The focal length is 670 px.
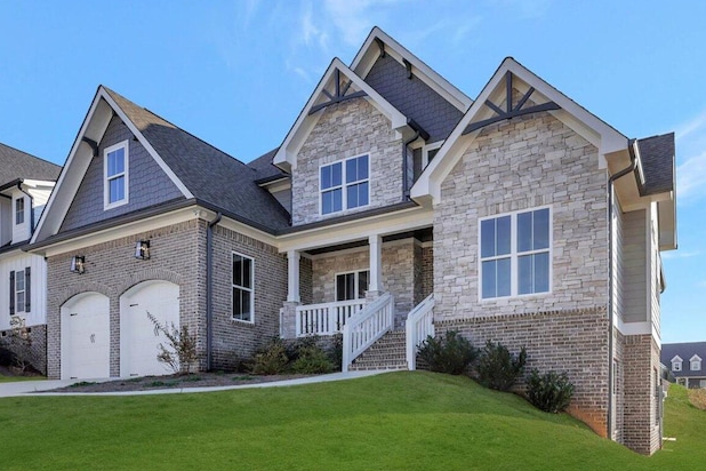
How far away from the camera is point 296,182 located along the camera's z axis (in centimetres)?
2008

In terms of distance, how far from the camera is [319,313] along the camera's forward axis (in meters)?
17.9

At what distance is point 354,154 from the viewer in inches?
757

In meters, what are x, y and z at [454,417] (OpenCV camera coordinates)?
(1.49, 2.68, 9.81)

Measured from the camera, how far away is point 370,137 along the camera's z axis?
1903cm

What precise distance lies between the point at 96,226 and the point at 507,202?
10.9 meters

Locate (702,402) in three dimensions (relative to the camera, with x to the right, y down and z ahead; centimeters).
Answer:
(1647, 790, 3154)

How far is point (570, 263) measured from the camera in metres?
13.8

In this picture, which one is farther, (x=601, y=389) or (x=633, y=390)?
(x=633, y=390)

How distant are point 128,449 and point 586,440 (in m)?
6.74

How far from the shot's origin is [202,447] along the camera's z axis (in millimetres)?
7780

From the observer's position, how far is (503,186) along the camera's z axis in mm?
14835

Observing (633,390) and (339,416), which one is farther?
(633,390)

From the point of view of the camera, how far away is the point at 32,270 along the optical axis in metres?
24.7

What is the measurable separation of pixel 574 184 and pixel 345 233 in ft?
21.1

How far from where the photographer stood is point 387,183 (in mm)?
18456

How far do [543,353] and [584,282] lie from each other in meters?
1.68

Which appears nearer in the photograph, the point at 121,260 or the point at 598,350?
the point at 598,350

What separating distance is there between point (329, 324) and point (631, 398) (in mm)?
7622

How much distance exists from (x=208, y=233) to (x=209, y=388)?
516cm

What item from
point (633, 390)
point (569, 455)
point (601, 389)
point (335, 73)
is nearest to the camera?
point (569, 455)

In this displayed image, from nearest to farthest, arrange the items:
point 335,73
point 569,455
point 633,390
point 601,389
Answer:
point 569,455 < point 601,389 < point 633,390 < point 335,73

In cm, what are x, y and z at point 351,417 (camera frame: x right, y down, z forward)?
(-2, 252, 924)
